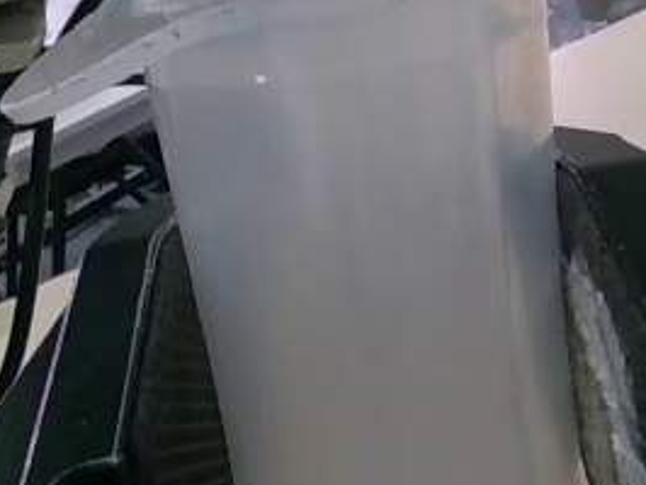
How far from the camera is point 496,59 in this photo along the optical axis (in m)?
0.073

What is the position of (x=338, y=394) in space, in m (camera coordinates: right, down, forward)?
(0.001, 0.012, 0.080)

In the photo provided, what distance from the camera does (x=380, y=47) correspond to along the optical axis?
71 mm

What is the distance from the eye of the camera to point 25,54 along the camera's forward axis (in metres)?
0.248

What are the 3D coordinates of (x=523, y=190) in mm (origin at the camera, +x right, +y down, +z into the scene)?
(16, -4, 77)

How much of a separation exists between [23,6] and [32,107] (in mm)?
178

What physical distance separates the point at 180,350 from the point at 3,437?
1.6 centimetres

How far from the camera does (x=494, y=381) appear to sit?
0.081 meters

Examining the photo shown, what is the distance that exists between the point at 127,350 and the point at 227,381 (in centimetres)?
1.5

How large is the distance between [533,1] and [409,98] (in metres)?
0.013

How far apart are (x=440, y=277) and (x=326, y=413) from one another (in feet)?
0.050

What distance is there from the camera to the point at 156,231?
0.270ft

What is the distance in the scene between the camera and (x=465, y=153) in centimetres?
7.4

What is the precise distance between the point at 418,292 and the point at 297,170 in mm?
14

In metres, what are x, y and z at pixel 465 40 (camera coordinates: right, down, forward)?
(0.011, -0.015, 0.071)

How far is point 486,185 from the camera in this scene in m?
0.075

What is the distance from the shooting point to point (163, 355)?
0.239ft

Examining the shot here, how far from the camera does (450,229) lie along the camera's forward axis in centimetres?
7.5
